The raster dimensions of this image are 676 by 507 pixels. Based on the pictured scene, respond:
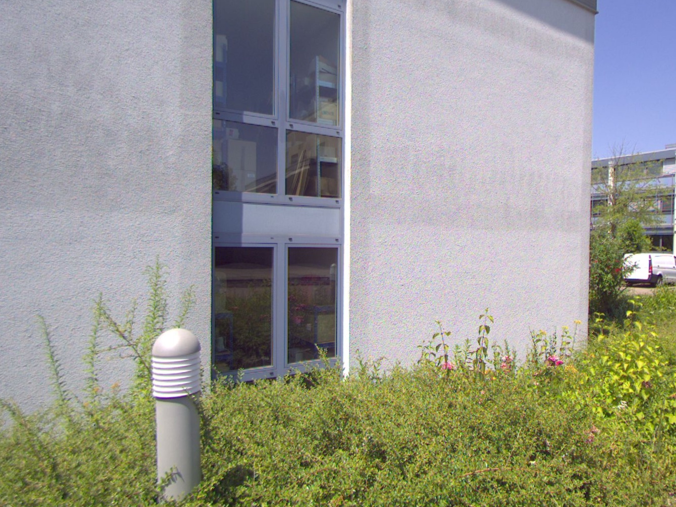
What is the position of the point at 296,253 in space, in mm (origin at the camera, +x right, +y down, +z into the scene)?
(-695, 4, 8760)

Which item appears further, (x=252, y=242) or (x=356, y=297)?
(x=356, y=297)

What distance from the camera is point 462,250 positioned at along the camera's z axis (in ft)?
26.7

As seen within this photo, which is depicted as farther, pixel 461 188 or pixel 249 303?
pixel 249 303

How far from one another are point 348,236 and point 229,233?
1643mm

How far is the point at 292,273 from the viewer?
29.2 ft

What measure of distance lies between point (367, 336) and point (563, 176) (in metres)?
5.28

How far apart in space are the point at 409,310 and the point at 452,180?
7.16ft

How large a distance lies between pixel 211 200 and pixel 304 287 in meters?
1.84

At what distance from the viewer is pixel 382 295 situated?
741cm

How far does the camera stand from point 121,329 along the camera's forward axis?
5786 mm

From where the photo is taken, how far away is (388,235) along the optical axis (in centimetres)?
742

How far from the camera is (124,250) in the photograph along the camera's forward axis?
18.9 feet

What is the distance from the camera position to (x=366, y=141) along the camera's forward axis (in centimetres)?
721

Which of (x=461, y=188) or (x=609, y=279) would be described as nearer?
(x=461, y=188)

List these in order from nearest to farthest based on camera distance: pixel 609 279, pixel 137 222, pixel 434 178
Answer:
pixel 137 222, pixel 434 178, pixel 609 279

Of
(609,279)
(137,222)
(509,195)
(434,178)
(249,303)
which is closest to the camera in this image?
(137,222)

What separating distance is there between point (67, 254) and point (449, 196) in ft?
17.4

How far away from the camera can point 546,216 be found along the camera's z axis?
9181 mm

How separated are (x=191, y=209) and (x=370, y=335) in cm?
299

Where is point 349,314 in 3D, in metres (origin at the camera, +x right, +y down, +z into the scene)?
(0.17, 0.84, 7.14)

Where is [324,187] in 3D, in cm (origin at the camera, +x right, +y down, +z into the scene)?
(-18, -92, 729)

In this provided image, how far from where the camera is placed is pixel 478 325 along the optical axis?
8.38 metres
